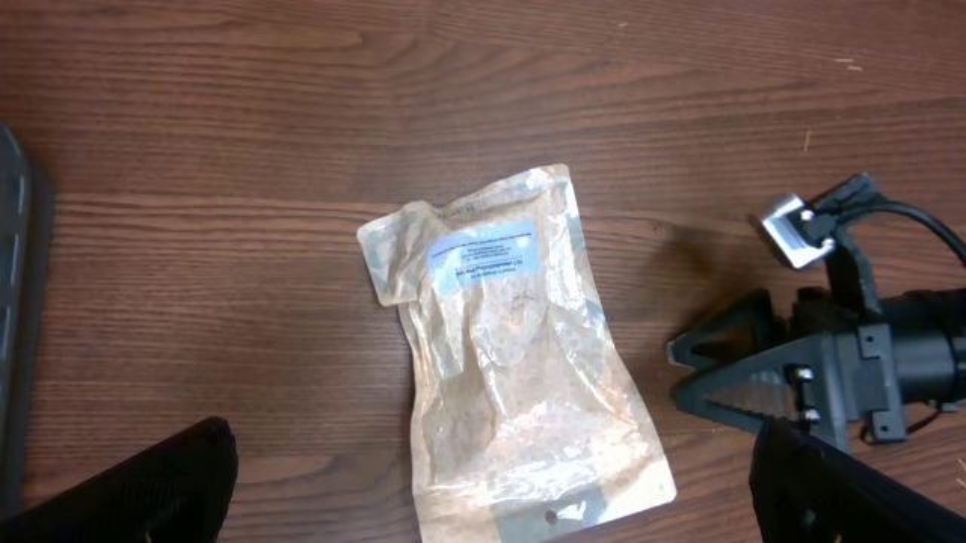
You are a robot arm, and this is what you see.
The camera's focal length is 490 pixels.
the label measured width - 32 millimeters
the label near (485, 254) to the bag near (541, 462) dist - 132 millimeters
